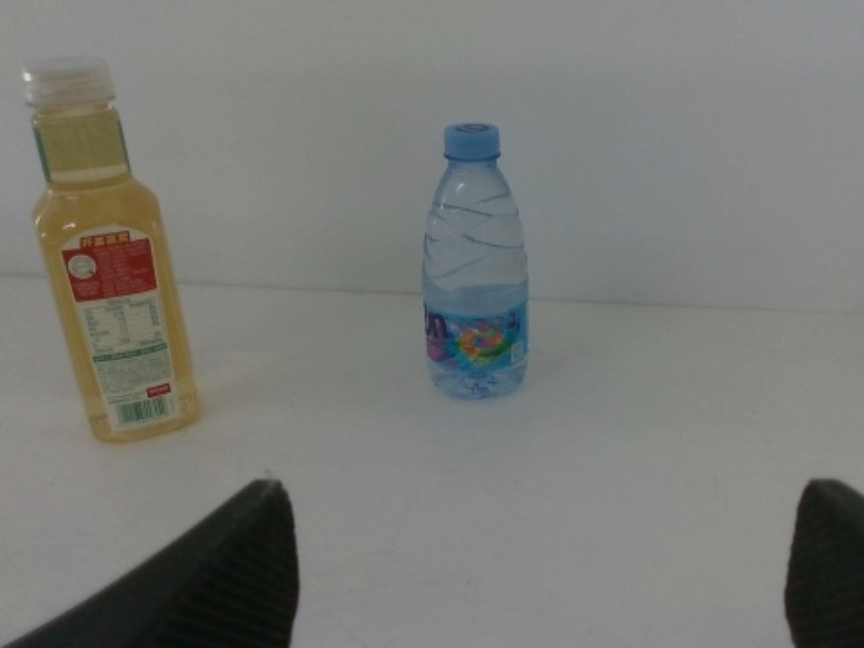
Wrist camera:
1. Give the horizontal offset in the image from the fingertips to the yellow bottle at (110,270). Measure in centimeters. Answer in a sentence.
The side offset from the fingertips to the yellow bottle at (110,270) works out to 20.8 cm left.
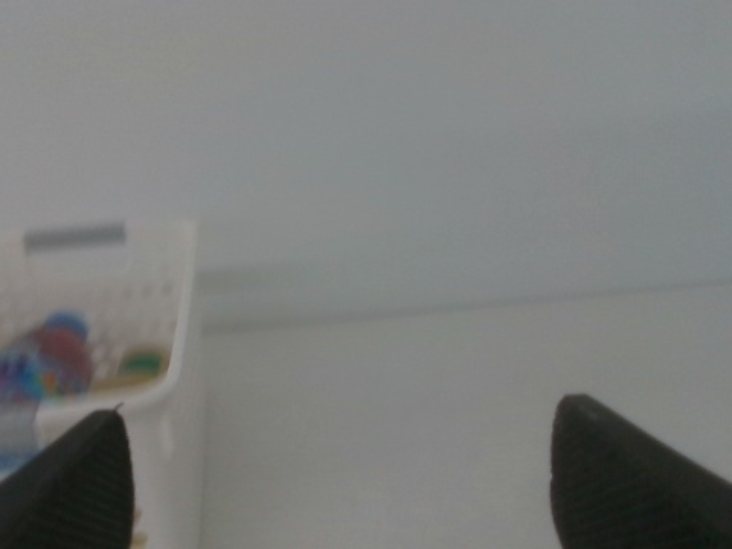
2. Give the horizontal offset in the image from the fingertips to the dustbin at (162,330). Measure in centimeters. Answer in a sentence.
The side offset from the fingertips to the dustbin at (162,330) works out to 12.8 cm left.
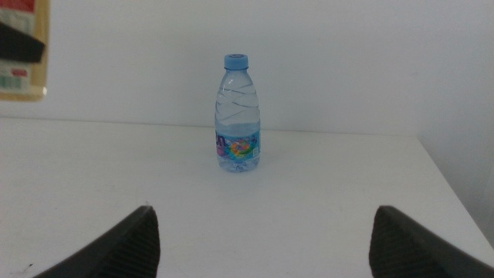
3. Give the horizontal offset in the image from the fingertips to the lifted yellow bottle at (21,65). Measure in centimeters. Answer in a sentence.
The side offset from the fingertips to the lifted yellow bottle at (21,65) works out to 20.8 cm left.
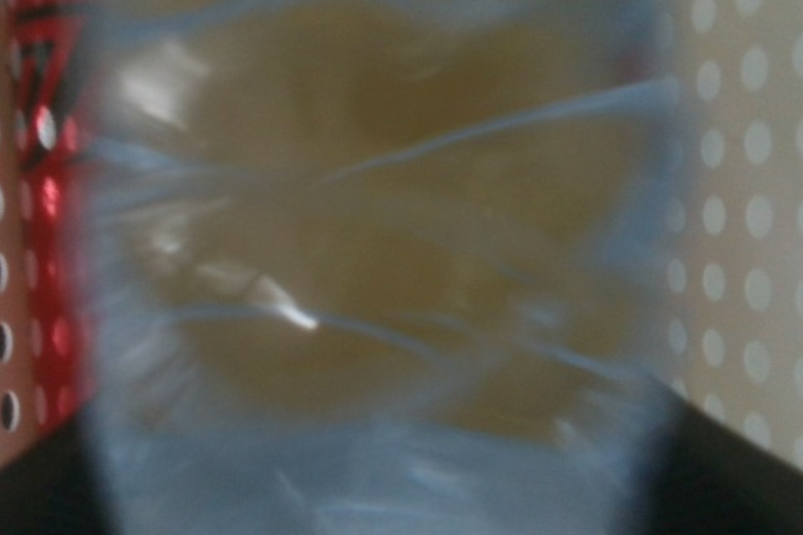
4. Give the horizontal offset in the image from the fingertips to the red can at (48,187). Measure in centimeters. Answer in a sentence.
The side offset from the fingertips to the red can at (48,187) works out to 7.8 cm left.
